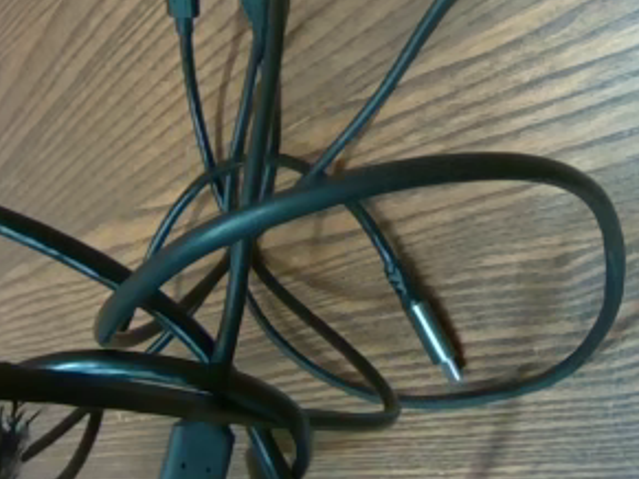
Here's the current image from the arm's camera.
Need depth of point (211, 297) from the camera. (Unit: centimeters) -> 31.9 centimeters
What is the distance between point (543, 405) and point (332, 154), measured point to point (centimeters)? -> 11.1 centimeters
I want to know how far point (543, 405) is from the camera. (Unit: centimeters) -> 21.7 centimeters
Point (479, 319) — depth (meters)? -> 0.228 meters
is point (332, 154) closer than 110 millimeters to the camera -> no
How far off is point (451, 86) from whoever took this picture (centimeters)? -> 22.4 centimeters
